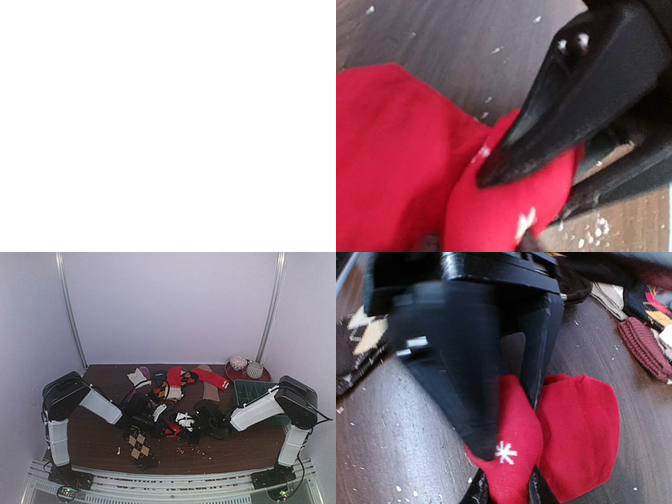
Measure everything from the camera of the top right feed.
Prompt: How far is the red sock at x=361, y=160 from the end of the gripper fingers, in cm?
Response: 5.2 cm.

